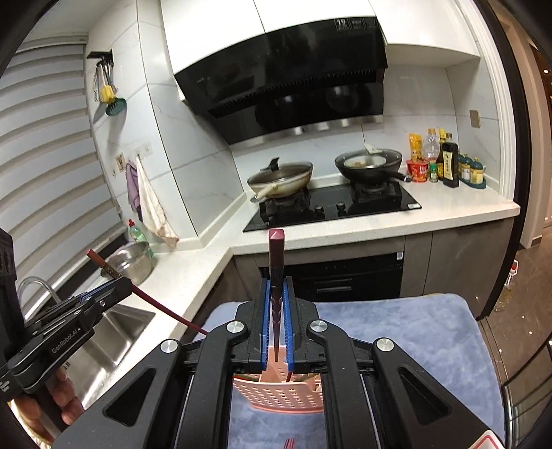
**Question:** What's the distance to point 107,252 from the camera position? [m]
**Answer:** approx. 0.845 m

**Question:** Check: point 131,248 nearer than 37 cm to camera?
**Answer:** no

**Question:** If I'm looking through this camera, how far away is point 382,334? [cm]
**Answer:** approx. 37.7 cm

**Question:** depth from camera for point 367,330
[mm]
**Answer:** approx. 404 mm

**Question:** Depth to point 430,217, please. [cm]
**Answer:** approx. 63.2 cm

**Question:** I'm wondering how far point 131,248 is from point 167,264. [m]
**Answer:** approx. 0.223 m

